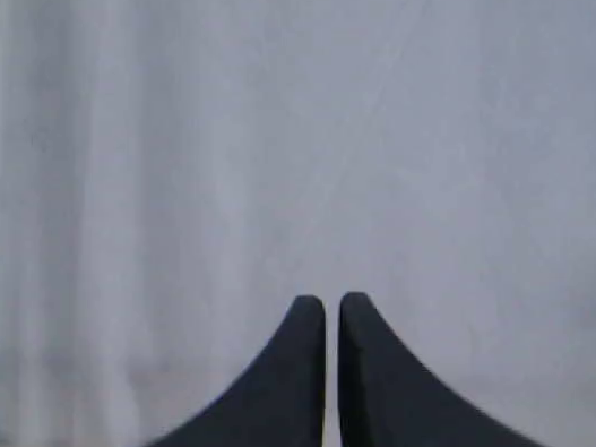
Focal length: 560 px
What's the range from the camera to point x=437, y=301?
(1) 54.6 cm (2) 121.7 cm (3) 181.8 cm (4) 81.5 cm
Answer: (1) 54.6 cm
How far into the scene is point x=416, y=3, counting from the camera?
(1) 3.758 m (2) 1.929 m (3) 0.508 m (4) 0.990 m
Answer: (3) 0.508 m
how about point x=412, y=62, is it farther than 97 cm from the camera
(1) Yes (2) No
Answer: (2) No
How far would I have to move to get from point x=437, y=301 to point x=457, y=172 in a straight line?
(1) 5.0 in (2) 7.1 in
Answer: (1) 5.0 in
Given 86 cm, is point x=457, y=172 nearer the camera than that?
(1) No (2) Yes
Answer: (2) Yes
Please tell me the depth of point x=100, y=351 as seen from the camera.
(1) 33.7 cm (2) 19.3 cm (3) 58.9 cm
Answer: (3) 58.9 cm
